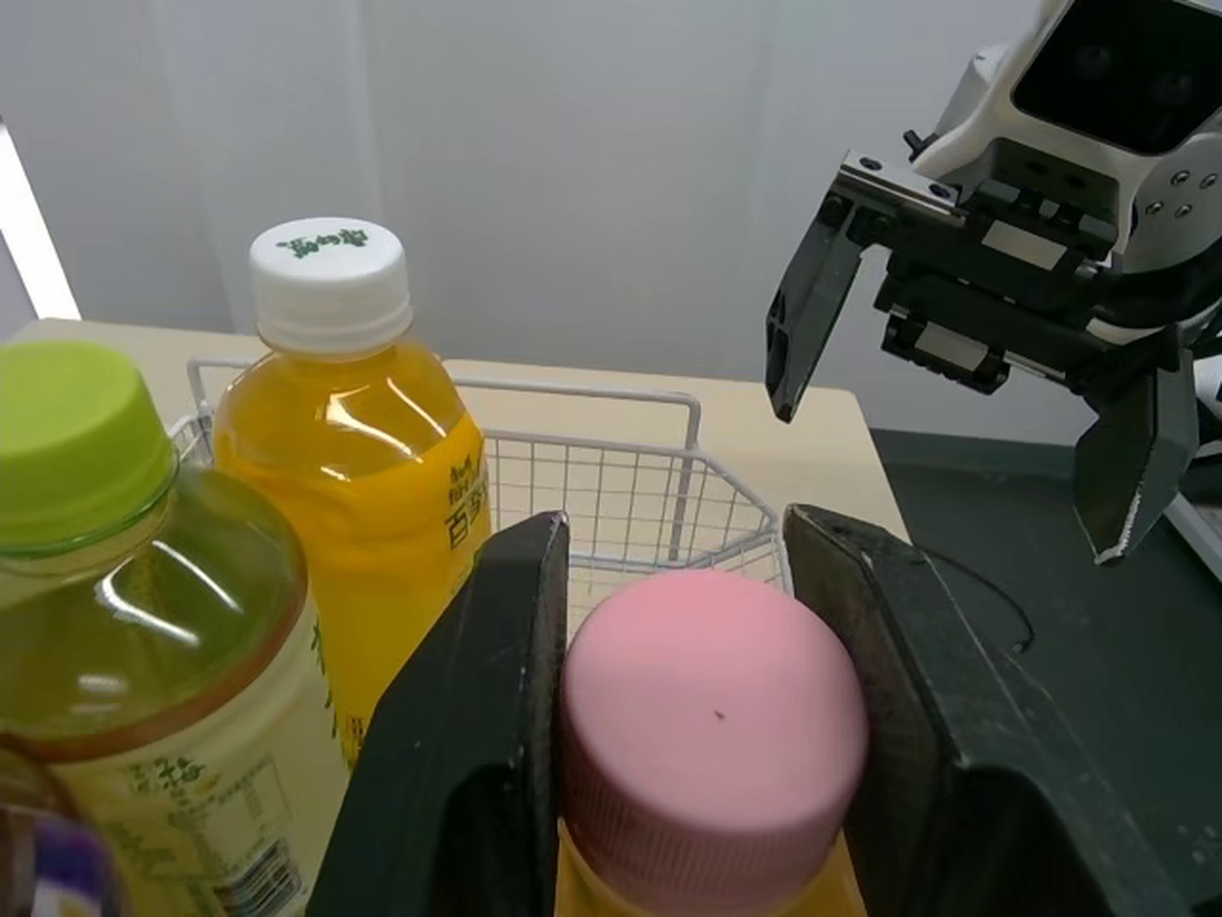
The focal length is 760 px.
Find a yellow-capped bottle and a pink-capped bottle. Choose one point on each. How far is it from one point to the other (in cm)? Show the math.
Yellow-capped bottle: at (350, 428), depth ≈ 16.3 cm
Pink-capped bottle: at (715, 707), depth ≈ 7.2 cm
Offset across the image ≈ 7.4 cm
Depth offset = 16.3 - 7.2 = 9.1 cm
Total distance = √(offset across the image² + depth offset²) = √(7.4² + 9.1²) = 11.7 cm
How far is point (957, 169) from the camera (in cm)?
18.6
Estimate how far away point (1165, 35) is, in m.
0.154
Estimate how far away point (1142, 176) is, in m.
0.175
